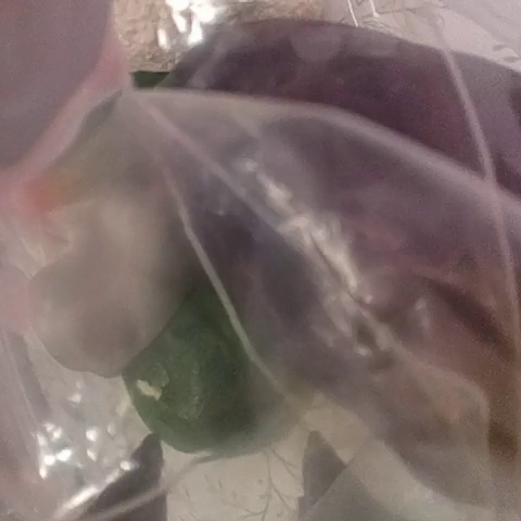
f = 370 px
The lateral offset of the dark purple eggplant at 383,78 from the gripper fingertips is 0.055 metres right.
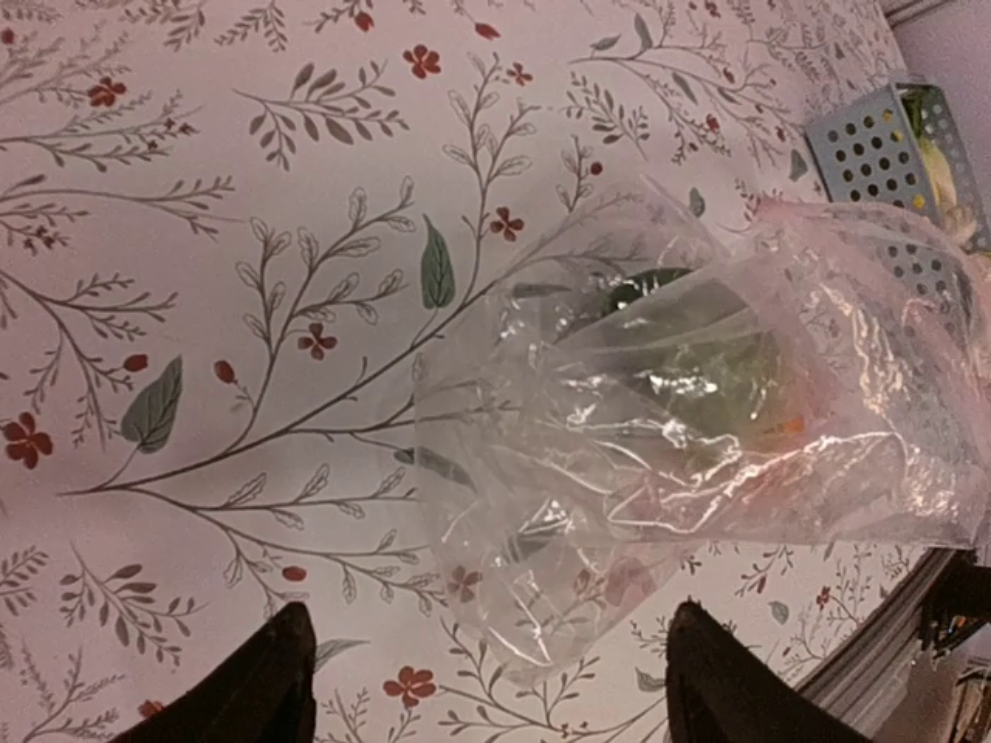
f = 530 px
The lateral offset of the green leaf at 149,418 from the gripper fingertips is 0.111 metres left.
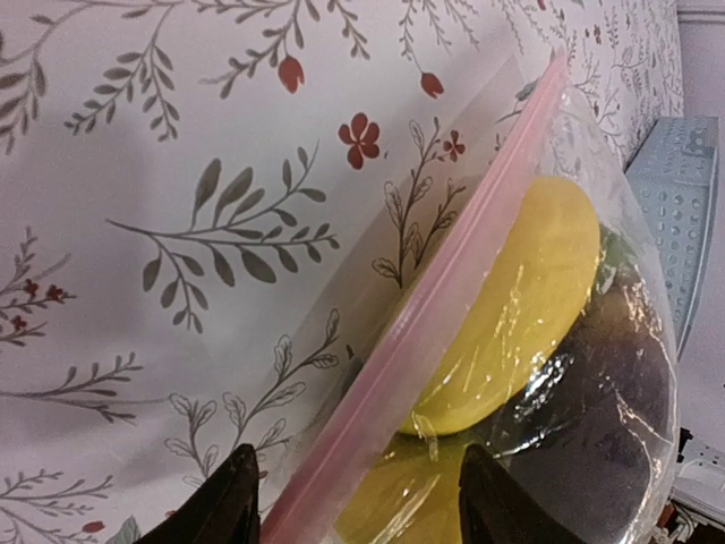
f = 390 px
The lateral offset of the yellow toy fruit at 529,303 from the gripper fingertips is 0.050 metres right.
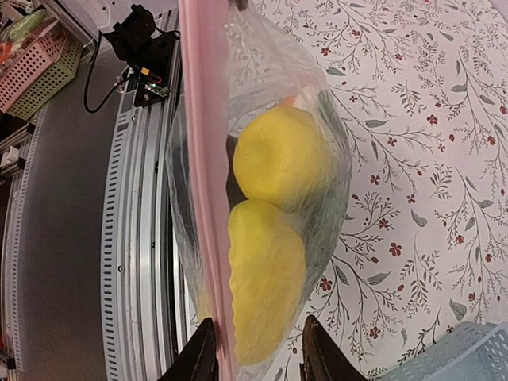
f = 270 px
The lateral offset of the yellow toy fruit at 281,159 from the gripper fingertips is 0.015 metres right.
